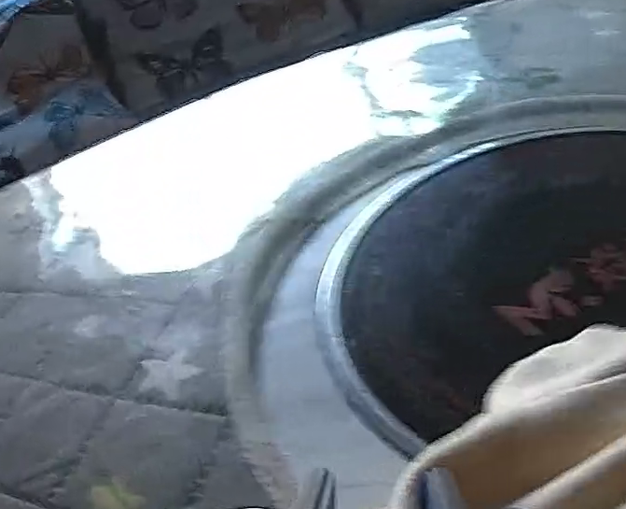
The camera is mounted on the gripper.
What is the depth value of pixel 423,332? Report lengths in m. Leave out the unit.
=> 0.252
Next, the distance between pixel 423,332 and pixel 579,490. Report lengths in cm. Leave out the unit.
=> 11.1
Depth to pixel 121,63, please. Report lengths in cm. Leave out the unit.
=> 160.4
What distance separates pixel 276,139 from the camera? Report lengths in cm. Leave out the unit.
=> 42.4
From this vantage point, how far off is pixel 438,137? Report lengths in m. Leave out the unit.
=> 0.375
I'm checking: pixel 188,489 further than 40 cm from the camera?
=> No
